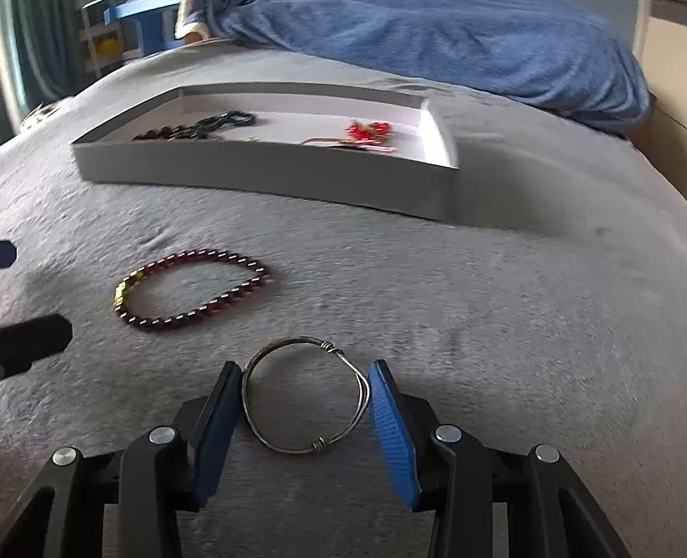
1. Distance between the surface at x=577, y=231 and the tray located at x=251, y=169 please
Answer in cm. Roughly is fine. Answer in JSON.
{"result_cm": 25}
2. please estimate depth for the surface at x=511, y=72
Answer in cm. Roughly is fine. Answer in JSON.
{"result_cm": 66}
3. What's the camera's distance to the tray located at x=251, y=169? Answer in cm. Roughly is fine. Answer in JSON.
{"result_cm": 20}
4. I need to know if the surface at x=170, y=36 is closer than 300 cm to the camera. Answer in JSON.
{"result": true}
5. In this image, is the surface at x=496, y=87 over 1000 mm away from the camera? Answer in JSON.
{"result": false}
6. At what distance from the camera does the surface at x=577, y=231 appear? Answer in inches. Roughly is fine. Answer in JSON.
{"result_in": 9}
